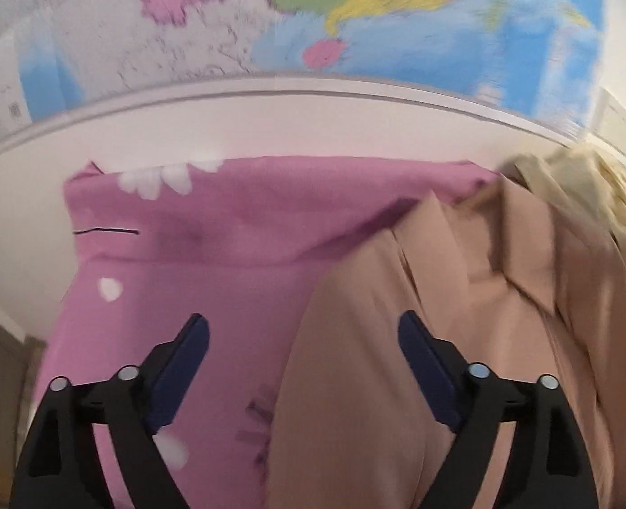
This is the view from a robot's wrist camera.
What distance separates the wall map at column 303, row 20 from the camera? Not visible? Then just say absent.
I'd estimate 17.7 cm.

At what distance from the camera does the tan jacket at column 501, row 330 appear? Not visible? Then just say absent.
I'd estimate 21.2 cm.

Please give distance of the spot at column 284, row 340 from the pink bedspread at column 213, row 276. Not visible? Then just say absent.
My estimate is 9.6 cm.

